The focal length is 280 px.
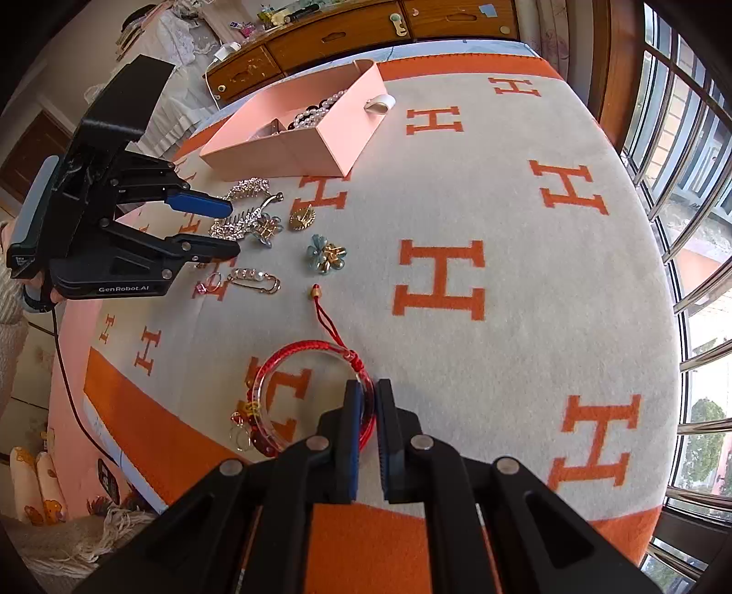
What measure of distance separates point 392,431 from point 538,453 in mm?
71

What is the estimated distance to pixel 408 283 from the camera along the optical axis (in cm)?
14.3

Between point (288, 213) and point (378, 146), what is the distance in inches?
3.44

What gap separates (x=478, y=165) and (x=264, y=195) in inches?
6.79

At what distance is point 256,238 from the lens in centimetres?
19.7

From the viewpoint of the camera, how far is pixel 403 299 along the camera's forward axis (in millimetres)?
141

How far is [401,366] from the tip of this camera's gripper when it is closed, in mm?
19

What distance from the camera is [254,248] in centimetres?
19.3

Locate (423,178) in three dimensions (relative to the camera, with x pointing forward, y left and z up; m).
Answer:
(0.164, -0.037, 0.089)

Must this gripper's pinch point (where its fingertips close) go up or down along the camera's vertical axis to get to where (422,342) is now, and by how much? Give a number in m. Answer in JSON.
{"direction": "up", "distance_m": 0.024}

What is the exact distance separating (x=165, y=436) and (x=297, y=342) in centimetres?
15.4

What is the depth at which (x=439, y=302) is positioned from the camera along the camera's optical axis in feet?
0.44

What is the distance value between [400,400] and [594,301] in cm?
11.0

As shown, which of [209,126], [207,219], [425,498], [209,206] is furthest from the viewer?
[209,126]

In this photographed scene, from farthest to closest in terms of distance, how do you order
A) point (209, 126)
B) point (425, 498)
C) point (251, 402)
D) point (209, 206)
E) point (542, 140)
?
1. point (209, 126)
2. point (209, 206)
3. point (542, 140)
4. point (251, 402)
5. point (425, 498)

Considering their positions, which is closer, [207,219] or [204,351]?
[204,351]

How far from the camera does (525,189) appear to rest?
0.14m

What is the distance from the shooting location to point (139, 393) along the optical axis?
0.20 metres

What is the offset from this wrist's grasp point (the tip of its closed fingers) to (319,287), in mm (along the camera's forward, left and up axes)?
(31, 29, 53)

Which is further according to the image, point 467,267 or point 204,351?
point 204,351

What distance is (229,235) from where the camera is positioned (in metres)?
0.21

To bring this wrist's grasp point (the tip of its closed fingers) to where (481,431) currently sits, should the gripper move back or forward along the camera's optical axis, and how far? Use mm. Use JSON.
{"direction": "back", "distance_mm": 22}

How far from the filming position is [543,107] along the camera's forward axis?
15.5cm

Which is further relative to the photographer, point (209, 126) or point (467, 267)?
point (209, 126)

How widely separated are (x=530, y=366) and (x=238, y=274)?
187 mm

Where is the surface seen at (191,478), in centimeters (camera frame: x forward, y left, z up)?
(14.6, 12.6, -11.7)

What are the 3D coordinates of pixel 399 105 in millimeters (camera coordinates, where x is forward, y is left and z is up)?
(206, -30, 196)
